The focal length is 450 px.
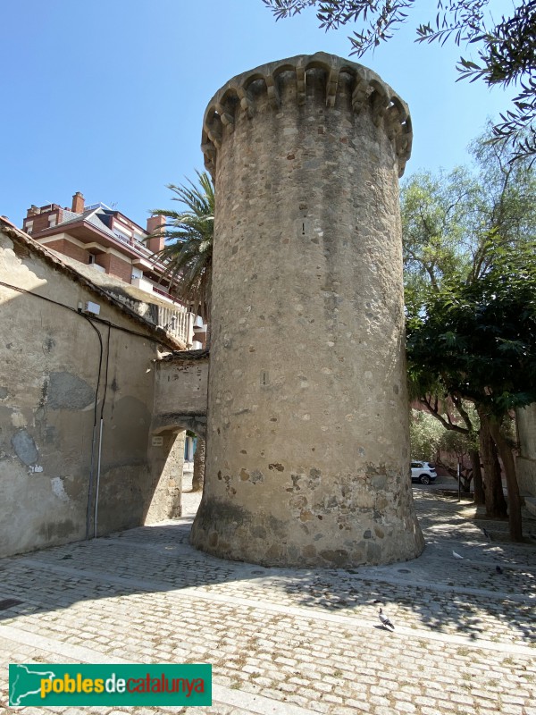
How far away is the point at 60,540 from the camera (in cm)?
835

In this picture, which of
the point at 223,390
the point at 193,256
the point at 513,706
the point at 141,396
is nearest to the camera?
the point at 513,706

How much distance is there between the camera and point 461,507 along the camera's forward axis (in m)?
15.4

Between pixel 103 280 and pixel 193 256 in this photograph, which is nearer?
pixel 103 280

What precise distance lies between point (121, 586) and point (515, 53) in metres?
7.21

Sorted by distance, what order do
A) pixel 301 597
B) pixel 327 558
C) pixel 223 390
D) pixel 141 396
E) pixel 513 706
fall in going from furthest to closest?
pixel 141 396 > pixel 223 390 > pixel 327 558 > pixel 301 597 > pixel 513 706

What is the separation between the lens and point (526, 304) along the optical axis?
8570 mm

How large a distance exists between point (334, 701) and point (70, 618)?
3.00 meters

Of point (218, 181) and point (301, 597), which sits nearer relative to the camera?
point (301, 597)

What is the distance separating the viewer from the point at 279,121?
27.7ft

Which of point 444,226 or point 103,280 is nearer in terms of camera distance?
point 103,280

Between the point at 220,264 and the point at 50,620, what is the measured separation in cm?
633

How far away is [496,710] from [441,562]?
4.27m

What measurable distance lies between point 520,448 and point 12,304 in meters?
15.4

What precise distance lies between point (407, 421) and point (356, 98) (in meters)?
6.11

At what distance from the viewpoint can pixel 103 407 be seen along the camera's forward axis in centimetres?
954

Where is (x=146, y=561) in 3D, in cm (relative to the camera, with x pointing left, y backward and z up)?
(194, -710, -324)

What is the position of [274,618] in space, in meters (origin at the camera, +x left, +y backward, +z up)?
(-0.07, -4.76, -2.79)

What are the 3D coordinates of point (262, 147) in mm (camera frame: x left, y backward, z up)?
(111, -8508, 4008)

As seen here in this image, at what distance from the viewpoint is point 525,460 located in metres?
14.7

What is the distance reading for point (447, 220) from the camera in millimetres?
15703

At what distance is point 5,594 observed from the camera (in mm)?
5535

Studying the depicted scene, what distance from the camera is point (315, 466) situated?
699cm
